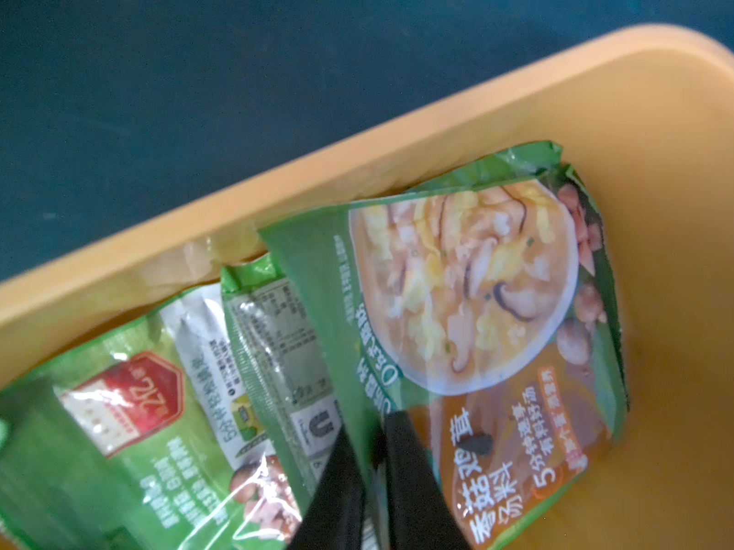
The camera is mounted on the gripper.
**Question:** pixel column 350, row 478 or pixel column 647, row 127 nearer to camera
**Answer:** Pixel column 350, row 478.

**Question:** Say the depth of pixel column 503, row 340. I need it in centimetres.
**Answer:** Approximately 11.4 centimeters.

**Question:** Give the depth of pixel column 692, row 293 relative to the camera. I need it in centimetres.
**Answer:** Approximately 12.2 centimeters.

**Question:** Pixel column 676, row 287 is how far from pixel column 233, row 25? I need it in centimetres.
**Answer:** Approximately 20.1 centimeters.

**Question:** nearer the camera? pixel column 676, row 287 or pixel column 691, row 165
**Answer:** Pixel column 691, row 165.

